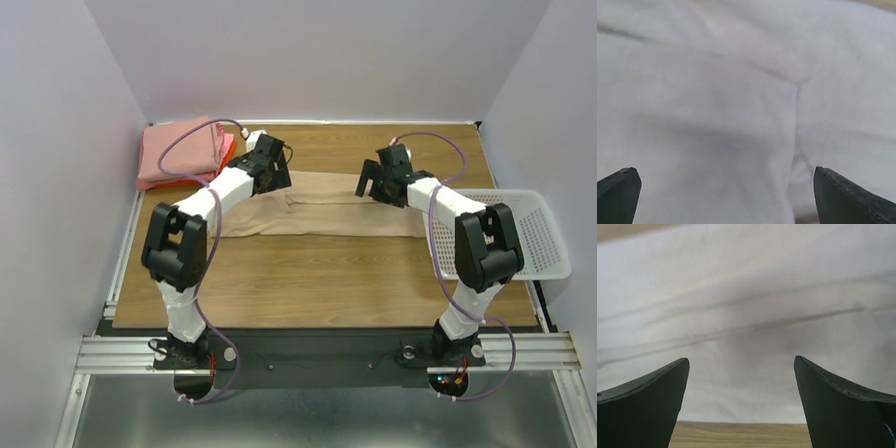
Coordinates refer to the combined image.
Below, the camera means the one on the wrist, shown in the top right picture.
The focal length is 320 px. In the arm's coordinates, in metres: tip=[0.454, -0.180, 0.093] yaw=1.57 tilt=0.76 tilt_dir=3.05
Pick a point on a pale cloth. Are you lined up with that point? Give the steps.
Pale cloth: pixel (720, 126)
Where the gripper would land if it went straight down: (720, 148)
Gap right in the image ≈ 0.000 m
Gap up in the image ≈ 0.015 m
Image right, in the arm's axes = (cos(yaw), sin(yaw)) = (cos(1.57), sin(1.57)) = (0.001, 1.000)
Image up, in the arm's axes = (-sin(yaw), cos(yaw)) = (-1.000, 0.001)
Move = gap right · image right + gap up · image up = 0.000 · (0.001, 1.000) + 0.015 · (-1.000, 0.001) = (-0.015, 0.000) m
New position = tip + move = (0.454, -0.180) + (-0.015, 0.000) = (0.439, -0.180) m
Length of the move = √((-0.015)² + 0.000²) = 0.015 m
Lined up (within 0.02 m)? 0.015 < 0.02, so yes
